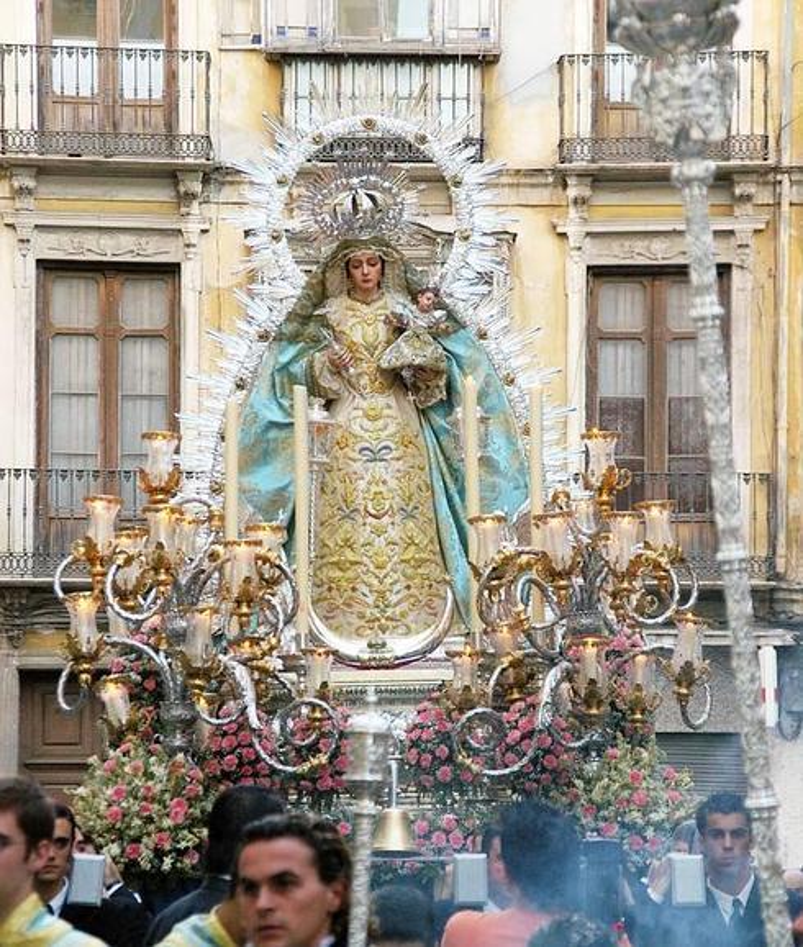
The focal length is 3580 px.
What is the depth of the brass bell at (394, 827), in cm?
1314.1
